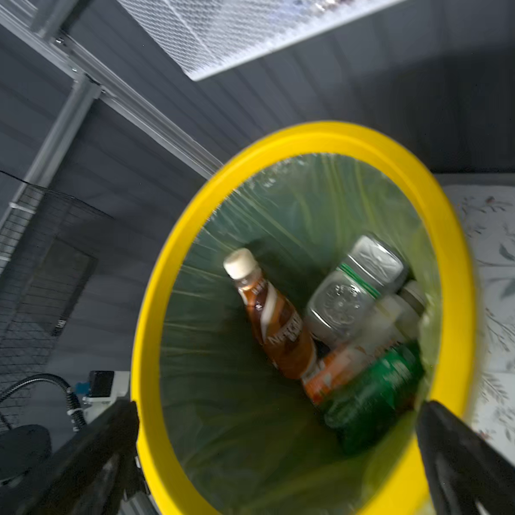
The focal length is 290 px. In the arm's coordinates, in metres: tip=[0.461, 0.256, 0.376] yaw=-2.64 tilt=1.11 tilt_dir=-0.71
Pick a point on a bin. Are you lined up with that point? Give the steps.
Bin: at (237, 449)
Going straight down, the gripper lands at: (446, 423)
Offset right in the image ≈ -0.131 m
Offset up in the image ≈ -0.017 m
Image right, in the arm's axes = (cos(yaw), sin(yaw)) = (cos(-2.64), sin(-2.64)) = (-0.877, -0.481)
Image up, in the arm's axes = (-sin(yaw), cos(yaw)) = (0.481, -0.877)
Move = offset right × image right + offset up × image up = -0.131 × (-0.877, -0.481) + (-0.017) × (0.481, -0.877) = (0.107, 0.078) m
Target = tip + move = (0.461, 0.256) + (0.107, 0.078) = (0.568, 0.334) m
Distance to move = √(0.107² + 0.078²) = 0.132 m
Lined up (within 0.02 m)? 0.132 ≥ 0.02, so no
